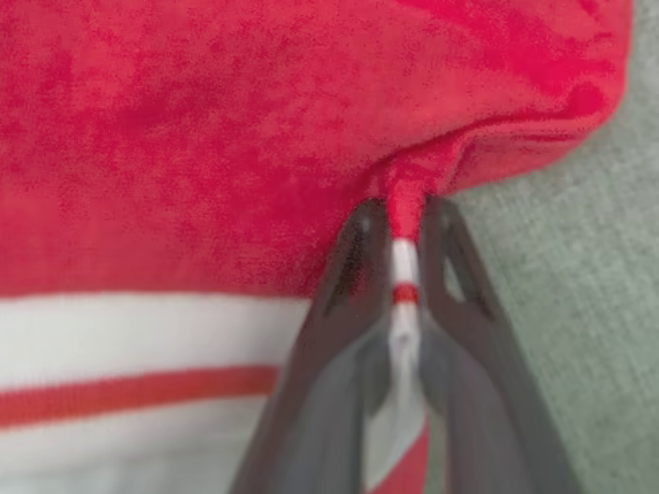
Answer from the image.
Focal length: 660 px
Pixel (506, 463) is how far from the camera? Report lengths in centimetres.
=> 6.4 cm
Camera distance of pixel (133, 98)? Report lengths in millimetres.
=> 97 mm
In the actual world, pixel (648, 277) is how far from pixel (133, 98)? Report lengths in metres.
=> 0.087 m
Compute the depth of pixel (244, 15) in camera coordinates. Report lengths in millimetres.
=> 94 mm
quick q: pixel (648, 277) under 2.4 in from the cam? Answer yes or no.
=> no
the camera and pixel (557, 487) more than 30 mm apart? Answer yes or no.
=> yes
